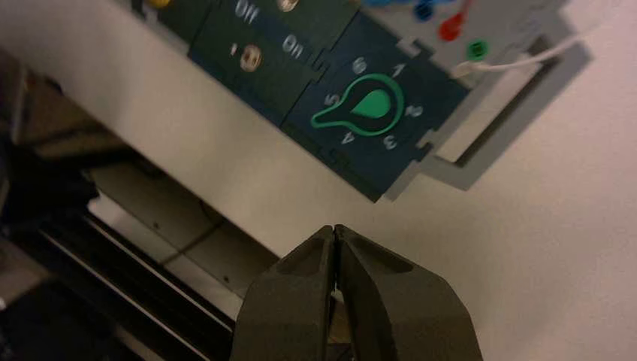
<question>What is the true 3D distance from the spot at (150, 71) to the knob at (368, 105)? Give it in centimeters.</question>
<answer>Roughly 28.0cm in a straight line.</answer>
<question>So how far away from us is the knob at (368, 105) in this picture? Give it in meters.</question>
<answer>The camera is 0.223m from the knob at (368, 105).</answer>
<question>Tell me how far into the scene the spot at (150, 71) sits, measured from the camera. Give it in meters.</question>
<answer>0.367m from the camera.</answer>
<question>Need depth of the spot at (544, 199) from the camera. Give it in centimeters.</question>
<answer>I'd estimate 31.3cm.</answer>
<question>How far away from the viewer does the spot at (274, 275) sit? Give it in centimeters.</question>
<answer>I'd say 8.8cm.</answer>
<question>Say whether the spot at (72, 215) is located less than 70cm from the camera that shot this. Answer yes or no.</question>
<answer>Yes</answer>
